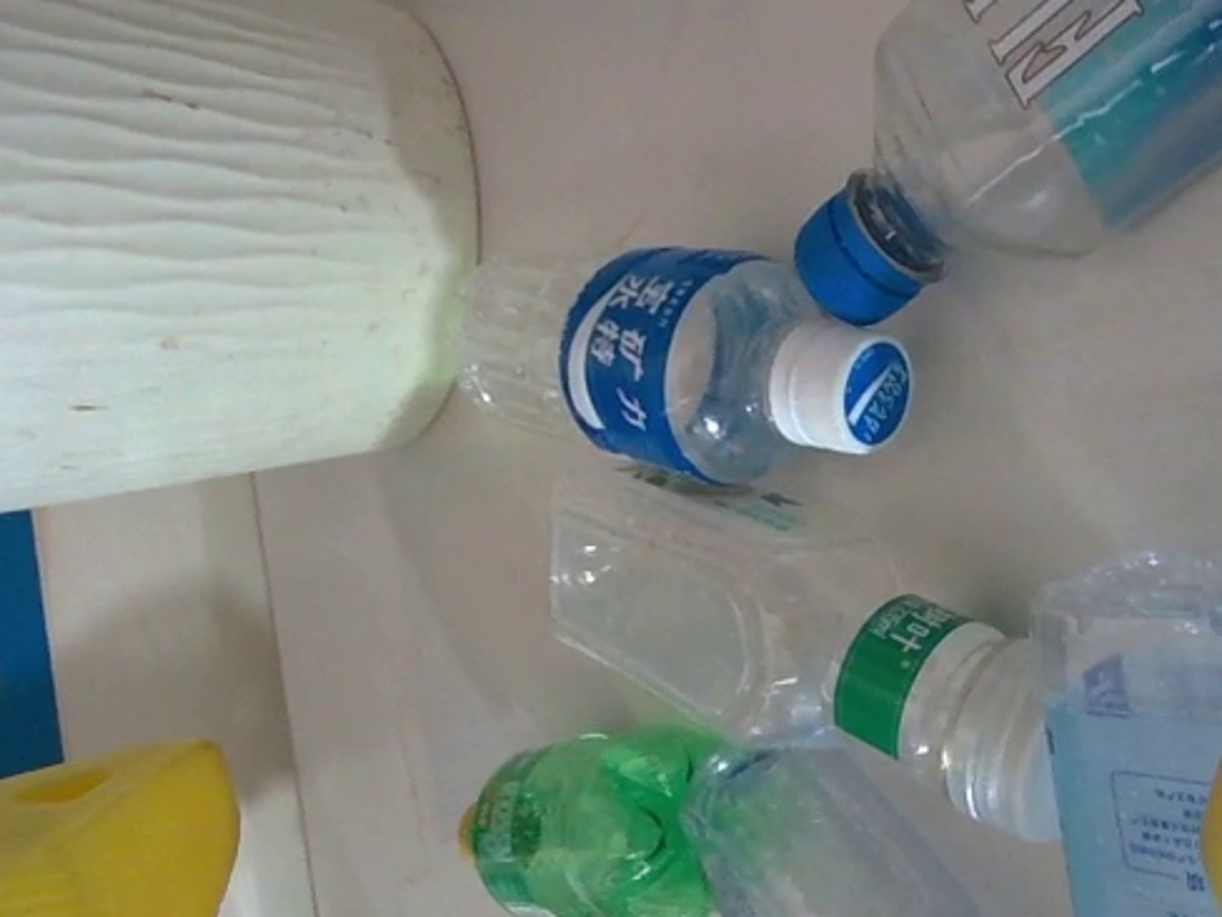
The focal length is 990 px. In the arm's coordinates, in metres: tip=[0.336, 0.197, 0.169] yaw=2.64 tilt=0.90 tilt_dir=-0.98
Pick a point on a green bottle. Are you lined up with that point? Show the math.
Green bottle: pixel (574, 835)
Where the gripper would land, going straight down: (1197, 601)
Error right in the picture ≈ -0.180 m
Error up in the picture ≈ -0.109 m
Picture right, in the arm's axes = (cos(yaw), sin(yaw)) = (cos(2.64), sin(2.64)) = (-0.877, 0.481)
Picture up, in the arm's axes = (-sin(yaw), cos(yaw)) = (-0.481, -0.877)
Move = error right × picture right + error up × picture up = -0.180 × (-0.877, 0.481) + (-0.109) × (-0.481, -0.877) = (0.210, 0.009) m
Goal = tip + move = (0.336, 0.197) + (0.210, 0.009) = (0.546, 0.206) m
Length of the move = √(0.210² + 0.009²) = 0.210 m
Lined up (within 0.02 m)? 0.210 ≥ 0.02, so no
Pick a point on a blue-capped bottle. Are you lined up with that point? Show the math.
Blue-capped bottle: pixel (697, 364)
Where the gripper would land, going straight down: (1197, 601)
Error right in the picture ≈ -0.121 m
Error up in the picture ≈ 0.039 m
Picture right, in the arm's axes = (cos(yaw), sin(yaw)) = (cos(2.64), sin(2.64)) = (-0.877, 0.481)
Picture up, in the arm's axes = (-sin(yaw), cos(yaw)) = (-0.481, -0.877)
Move = error right × picture right + error up × picture up = -0.121 × (-0.877, 0.481) + 0.039 × (-0.481, -0.877) = (0.087, -0.092) m
Goal = tip + move = (0.336, 0.197) + (0.087, -0.092) = (0.423, 0.105) m
Length of the move = √(0.087² + (-0.092)²) = 0.127 m
Lined up (within 0.02 m)? 0.127 ≥ 0.02, so no
